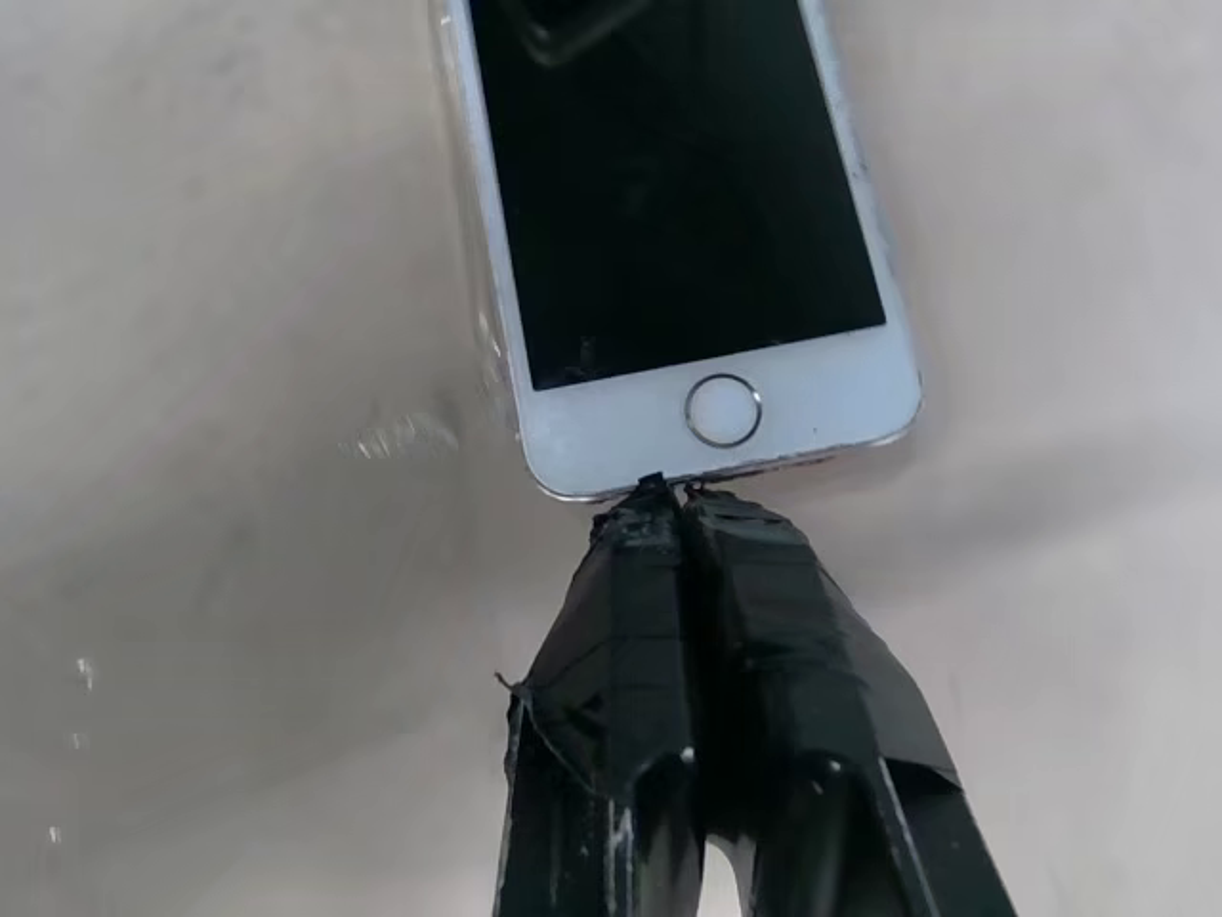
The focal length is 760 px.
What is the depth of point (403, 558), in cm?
11.4
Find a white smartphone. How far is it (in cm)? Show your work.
Position in the image: (701, 310)
Endpoints: (490, 256), (869, 186)
Span in the image = √((869 - 490)² + (256 - 186)²) = 385 px
Actual span ≈ 5.9 cm
Depth = focal length · actual span / span in the image = 760 · 5.9 / 385 = 11.6 cm
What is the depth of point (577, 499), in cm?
10.6
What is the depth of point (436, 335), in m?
0.118
